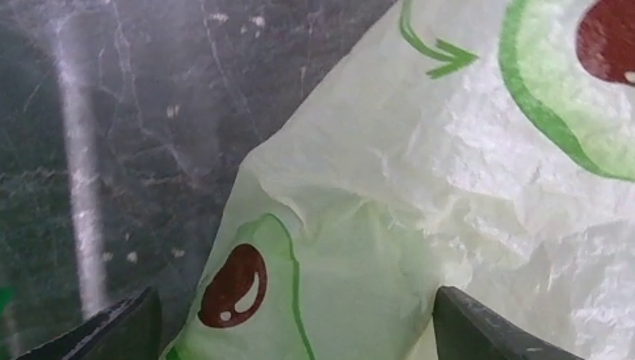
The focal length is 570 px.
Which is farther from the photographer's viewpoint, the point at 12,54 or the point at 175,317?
the point at 175,317

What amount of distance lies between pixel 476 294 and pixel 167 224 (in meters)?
0.09

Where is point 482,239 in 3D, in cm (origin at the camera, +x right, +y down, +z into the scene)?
(4.5, 1.6, 15.4)

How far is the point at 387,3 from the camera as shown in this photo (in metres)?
0.17

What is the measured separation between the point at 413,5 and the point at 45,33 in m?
0.10

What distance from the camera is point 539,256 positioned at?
160 mm

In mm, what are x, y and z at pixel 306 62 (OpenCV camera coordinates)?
(-3, -33, 166)

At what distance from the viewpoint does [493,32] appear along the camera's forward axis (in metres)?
0.16

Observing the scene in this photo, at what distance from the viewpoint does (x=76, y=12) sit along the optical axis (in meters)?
0.15

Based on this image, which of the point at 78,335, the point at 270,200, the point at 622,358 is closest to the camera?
the point at 78,335

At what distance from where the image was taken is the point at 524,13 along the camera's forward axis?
0.16m

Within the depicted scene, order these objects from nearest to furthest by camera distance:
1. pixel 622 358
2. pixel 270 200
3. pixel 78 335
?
pixel 78 335, pixel 270 200, pixel 622 358

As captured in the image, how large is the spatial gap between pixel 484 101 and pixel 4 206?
0.445 feet

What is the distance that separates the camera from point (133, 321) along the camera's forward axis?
12.0cm

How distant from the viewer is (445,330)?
135 millimetres

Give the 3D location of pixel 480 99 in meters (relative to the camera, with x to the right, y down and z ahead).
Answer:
(0.044, -0.021, 0.156)

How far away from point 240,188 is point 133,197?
0.04 m

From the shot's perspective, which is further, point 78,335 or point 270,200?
point 270,200

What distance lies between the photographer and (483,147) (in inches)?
6.12

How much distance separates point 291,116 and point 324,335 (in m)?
0.06

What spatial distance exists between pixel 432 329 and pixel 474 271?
0.02m

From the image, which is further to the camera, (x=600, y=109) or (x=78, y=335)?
(x=600, y=109)

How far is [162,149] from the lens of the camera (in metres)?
0.16
